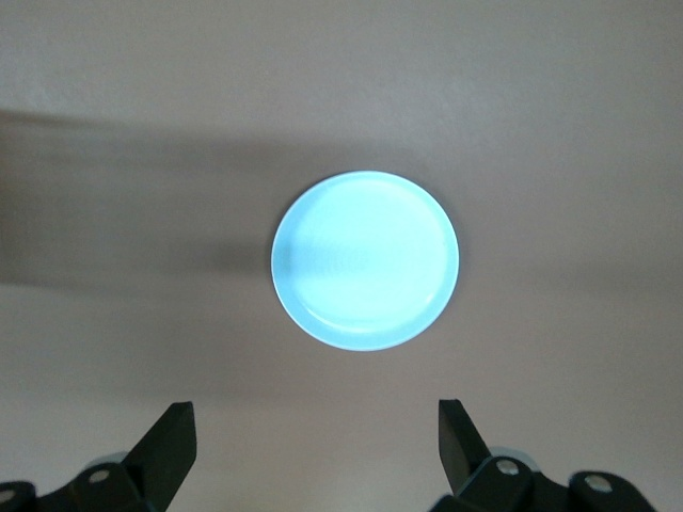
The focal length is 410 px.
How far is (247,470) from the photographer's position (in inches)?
19.16

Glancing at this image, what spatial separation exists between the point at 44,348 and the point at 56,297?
6.3 cm

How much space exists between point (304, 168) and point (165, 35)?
163 millimetres

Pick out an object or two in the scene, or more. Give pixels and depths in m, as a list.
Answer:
- plate (366, 261): 0.413 m

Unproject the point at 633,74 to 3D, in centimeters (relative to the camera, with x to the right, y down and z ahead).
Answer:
(26.1, -16.6, 36.9)

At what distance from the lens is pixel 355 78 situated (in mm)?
367

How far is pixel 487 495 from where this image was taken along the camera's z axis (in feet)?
0.30

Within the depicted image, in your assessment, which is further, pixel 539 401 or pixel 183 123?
pixel 539 401

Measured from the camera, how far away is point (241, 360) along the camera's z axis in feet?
1.46

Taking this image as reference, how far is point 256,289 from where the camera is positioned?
423mm

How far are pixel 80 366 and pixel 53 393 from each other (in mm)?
48

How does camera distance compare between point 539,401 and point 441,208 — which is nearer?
point 441,208

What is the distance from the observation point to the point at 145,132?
377 millimetres

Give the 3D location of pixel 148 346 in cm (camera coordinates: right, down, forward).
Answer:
(-20.8, 9.4, 43.8)

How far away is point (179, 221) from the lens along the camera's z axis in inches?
15.79

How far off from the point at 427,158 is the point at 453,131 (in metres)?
0.03

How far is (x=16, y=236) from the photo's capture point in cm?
40.2
